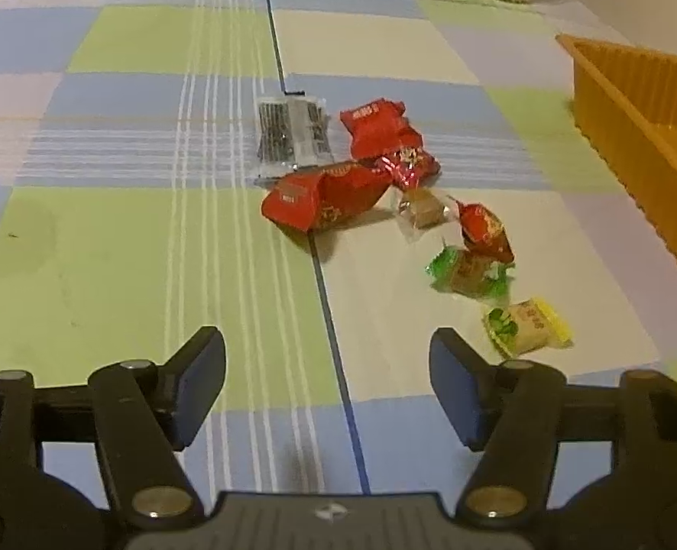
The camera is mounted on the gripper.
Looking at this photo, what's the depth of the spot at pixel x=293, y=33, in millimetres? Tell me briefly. 500 mm, roughly.
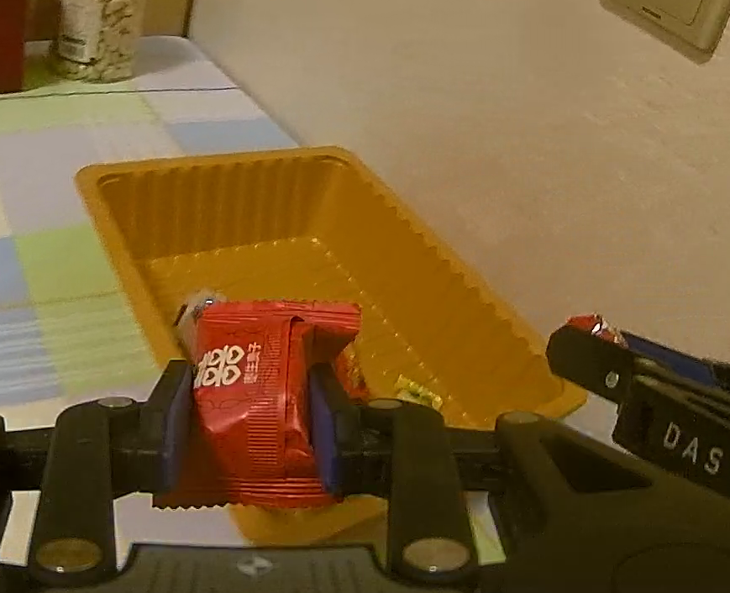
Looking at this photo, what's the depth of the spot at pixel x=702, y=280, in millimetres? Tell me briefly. 338 mm, roughly.
